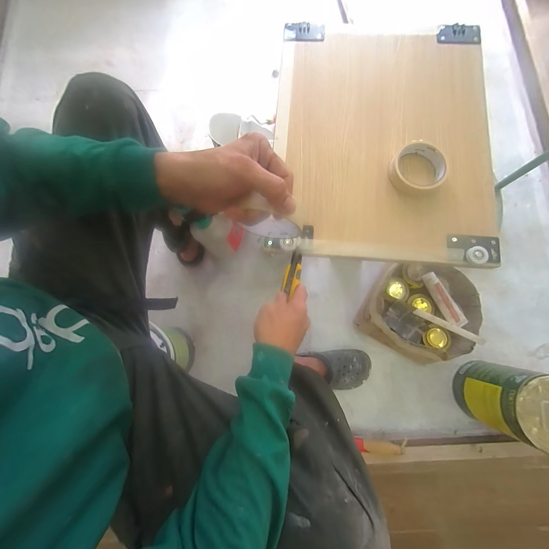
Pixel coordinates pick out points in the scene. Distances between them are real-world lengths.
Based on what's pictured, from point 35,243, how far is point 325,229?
0.451 m

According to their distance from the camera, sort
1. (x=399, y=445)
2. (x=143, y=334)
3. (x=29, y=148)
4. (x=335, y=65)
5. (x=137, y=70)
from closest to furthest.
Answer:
(x=29, y=148) < (x=143, y=334) < (x=335, y=65) < (x=399, y=445) < (x=137, y=70)

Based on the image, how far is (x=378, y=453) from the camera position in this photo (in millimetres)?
631

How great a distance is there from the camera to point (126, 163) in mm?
243

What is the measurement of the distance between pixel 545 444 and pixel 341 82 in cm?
84.0

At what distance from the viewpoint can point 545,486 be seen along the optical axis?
0.958 metres

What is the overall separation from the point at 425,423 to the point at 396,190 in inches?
25.74

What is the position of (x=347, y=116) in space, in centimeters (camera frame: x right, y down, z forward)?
(13.9, -30.2, 47.5)

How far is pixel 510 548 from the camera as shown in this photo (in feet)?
2.908

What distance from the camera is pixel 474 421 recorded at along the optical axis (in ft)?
2.249

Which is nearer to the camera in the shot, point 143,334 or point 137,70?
point 143,334

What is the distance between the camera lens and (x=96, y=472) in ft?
0.798

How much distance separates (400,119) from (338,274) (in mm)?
421

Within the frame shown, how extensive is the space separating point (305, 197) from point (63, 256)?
0.403 m

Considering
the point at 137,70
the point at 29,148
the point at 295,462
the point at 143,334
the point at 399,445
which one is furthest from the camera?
the point at 137,70

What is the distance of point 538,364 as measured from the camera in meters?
0.716

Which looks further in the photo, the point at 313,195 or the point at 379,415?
the point at 379,415

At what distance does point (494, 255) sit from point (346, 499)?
424mm

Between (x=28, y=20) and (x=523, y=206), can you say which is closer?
(x=523, y=206)

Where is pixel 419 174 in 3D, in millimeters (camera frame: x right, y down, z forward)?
(258, -178, 442)

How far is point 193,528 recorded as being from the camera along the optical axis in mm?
238

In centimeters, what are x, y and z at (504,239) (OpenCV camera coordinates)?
(73.1, -11.0, 78.7)

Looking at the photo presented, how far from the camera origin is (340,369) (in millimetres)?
677
